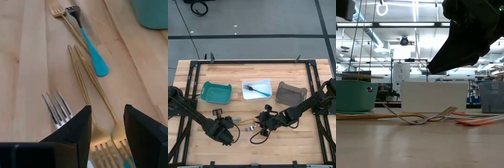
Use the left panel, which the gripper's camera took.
The plain silver fork at (56,110) — left of the gripper or not?

Yes

The blue-handled fork at (92,55): offset from the fingertips, in the hand frame, in centimeters? Reply in plain English.

1.5cm left, 1.4cm up and 15.5cm forward to get there.

I want to know how far the plain silver fork at (56,110) is from the camera. (Unit: centimeters) Reply in plain English.

Close to 20.0cm.

